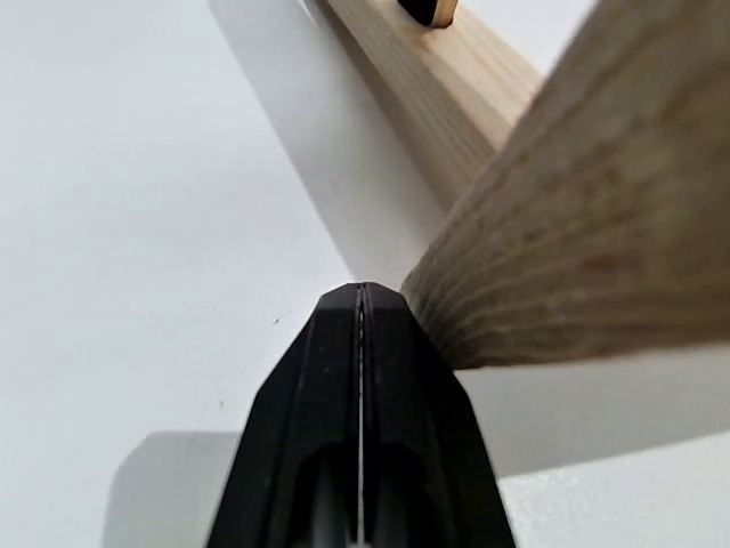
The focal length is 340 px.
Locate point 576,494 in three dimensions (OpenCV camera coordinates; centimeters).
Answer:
(5.7, 5.6, 9.3)

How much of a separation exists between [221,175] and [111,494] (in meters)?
0.11

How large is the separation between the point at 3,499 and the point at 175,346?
55 millimetres

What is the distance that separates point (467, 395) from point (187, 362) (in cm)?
8.4

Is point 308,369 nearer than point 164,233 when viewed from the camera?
Yes

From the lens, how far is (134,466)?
92 millimetres

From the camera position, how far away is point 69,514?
0.09 metres

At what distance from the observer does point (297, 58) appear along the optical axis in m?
0.17

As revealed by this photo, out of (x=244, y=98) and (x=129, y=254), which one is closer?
(x=129, y=254)

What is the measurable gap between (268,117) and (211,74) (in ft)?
0.13

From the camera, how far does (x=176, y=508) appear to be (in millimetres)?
89

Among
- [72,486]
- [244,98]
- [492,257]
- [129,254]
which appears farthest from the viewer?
[244,98]

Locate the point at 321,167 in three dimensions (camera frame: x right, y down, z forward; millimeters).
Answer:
(-18, -49, 143)

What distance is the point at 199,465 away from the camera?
0.09 metres

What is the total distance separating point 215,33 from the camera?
0.18m

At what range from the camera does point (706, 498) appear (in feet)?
0.31

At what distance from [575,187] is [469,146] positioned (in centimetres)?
7.0

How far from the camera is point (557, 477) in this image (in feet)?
0.31

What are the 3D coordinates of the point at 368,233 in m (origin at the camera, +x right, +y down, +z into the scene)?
(0.002, -0.020, 0.130)

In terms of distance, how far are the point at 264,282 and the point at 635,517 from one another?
0.13 meters

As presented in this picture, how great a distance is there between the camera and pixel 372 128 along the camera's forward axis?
15.6 cm

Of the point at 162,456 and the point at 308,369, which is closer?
the point at 308,369

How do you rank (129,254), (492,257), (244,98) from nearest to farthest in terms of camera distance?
(492,257)
(129,254)
(244,98)
